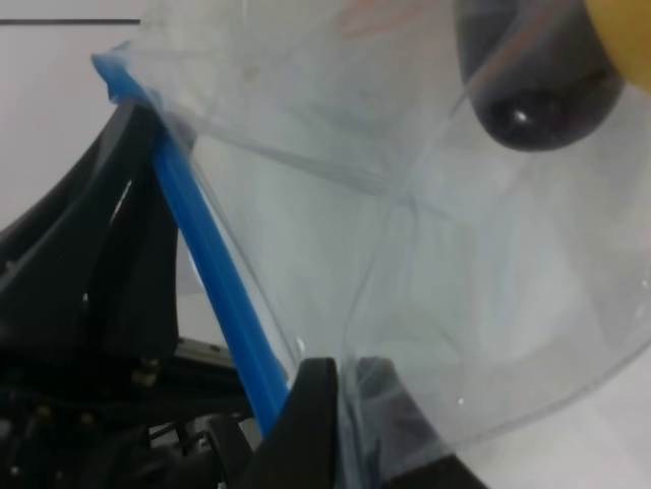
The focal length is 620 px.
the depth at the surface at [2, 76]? 68.8 centimeters
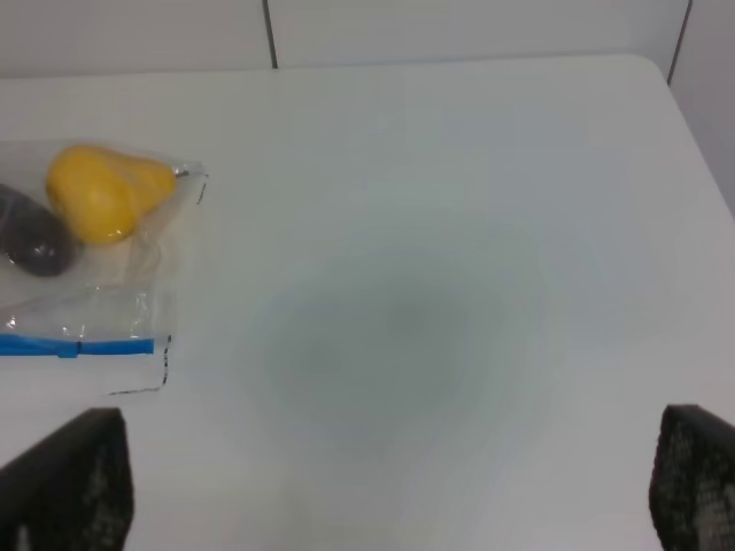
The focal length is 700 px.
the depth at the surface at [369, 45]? 67.1 centimeters
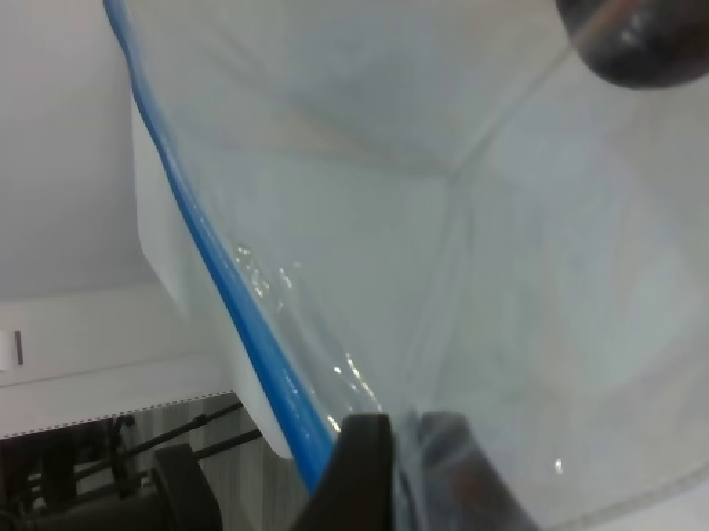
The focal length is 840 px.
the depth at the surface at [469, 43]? 30.5 centimeters
